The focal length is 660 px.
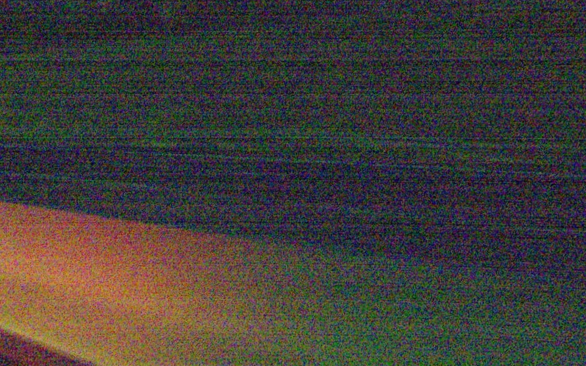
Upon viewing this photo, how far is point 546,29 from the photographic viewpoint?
2903 centimetres

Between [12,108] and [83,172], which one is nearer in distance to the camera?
[83,172]

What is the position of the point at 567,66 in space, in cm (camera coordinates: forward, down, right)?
(2567, -426, 1006)

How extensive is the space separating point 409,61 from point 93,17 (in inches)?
1982

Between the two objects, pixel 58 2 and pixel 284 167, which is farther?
pixel 58 2

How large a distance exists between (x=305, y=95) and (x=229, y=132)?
155 inches

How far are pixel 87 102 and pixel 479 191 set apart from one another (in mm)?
32193

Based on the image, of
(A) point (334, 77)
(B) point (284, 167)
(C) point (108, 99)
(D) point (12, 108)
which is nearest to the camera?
(B) point (284, 167)

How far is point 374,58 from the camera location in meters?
31.9

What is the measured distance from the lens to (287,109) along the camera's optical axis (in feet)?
99.8

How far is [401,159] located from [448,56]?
10.3 m

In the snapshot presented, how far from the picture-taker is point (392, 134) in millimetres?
25673

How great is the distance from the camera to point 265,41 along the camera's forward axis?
39368mm

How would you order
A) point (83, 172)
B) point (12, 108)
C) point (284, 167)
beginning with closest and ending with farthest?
point (83, 172) < point (284, 167) < point (12, 108)

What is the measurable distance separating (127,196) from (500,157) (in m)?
13.2

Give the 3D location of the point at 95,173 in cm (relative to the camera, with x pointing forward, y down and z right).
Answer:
(1681, -20, -518)

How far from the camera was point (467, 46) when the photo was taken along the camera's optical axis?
29708 mm

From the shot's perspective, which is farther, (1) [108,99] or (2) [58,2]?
(2) [58,2]

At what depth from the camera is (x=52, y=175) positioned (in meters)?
15.7

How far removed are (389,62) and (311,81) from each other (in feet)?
12.2

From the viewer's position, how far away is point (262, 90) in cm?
3313

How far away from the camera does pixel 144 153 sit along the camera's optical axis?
82.9ft

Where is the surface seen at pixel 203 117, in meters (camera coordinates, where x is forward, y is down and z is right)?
(32.68, -3.17, -4.51)
